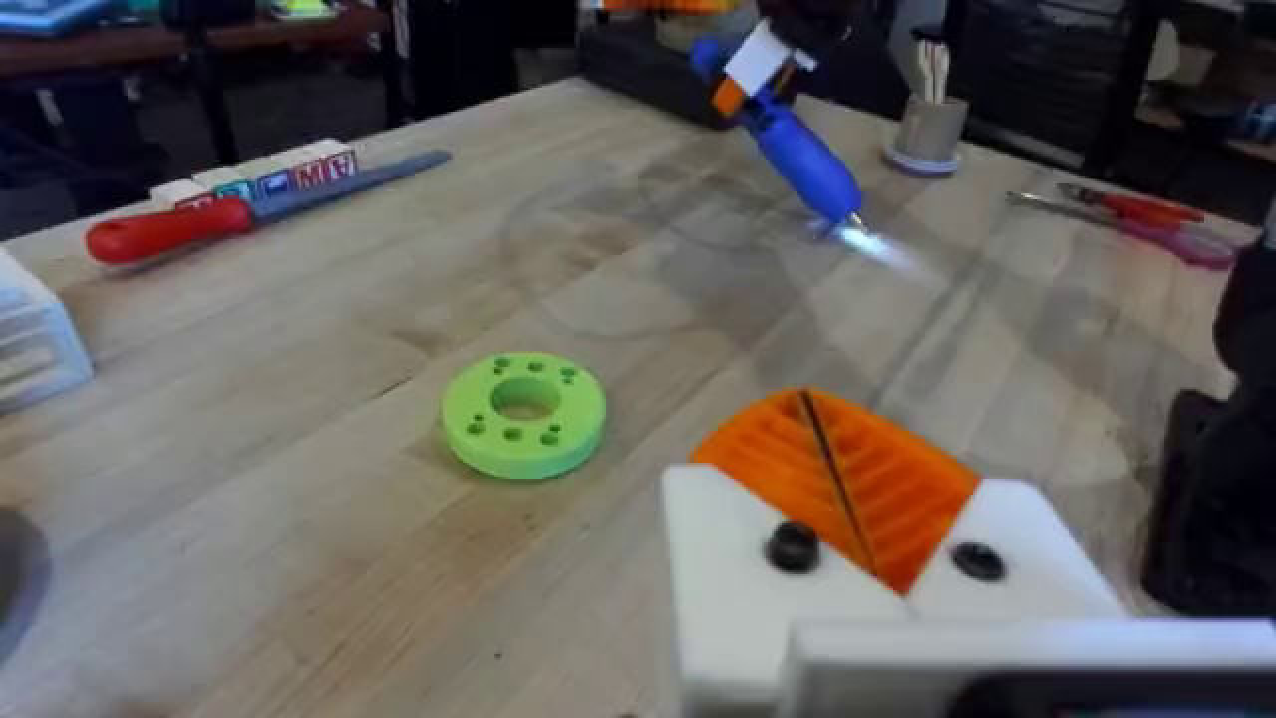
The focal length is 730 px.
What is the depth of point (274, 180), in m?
0.569
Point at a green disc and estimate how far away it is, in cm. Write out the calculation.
Pixel: (525, 401)
Opposite edges: (443, 416), (605, 416)
Size in pixels = 605 - 443 = 162 px
Real size: about 8.5 cm
Depth = focal length * real size / size in pixels = 730 * 8.5 / 162 = 38.3 cm
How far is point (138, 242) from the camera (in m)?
0.480
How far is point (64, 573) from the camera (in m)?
0.311
